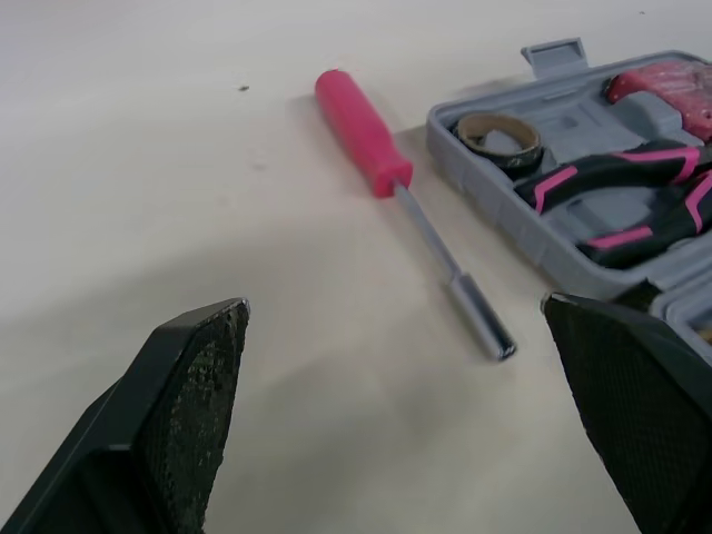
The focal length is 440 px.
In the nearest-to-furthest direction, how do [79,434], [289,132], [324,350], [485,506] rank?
[79,434] < [485,506] < [324,350] < [289,132]

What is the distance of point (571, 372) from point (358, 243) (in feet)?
0.327

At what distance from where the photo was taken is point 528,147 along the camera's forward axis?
19.2 centimetres

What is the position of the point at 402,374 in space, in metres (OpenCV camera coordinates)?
(0.013, 0.033, 0.141)

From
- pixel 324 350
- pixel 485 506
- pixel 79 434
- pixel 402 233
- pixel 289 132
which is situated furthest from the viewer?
pixel 289 132

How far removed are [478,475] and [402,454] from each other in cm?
2.2

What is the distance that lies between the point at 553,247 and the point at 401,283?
5.6cm

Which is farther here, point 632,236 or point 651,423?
point 632,236

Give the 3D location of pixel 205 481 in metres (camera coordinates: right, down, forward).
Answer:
(-0.026, 0.035, 0.073)

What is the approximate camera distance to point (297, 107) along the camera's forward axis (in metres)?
0.240

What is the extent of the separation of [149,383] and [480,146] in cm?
17.6

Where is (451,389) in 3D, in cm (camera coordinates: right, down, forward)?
(2.8, 3.7, 13.8)

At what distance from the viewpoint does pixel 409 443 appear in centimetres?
12.7

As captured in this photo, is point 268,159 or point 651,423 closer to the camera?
point 651,423

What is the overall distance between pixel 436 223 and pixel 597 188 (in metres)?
0.070

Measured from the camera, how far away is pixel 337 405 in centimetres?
13.2

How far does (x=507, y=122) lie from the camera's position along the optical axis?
0.206m

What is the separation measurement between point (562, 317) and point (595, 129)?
6.72 inches

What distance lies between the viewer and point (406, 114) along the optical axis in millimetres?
240

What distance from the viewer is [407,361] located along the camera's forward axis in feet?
0.472

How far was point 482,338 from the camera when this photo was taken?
14.9cm

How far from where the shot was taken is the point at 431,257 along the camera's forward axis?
0.562 ft

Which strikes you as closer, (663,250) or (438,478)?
(438,478)
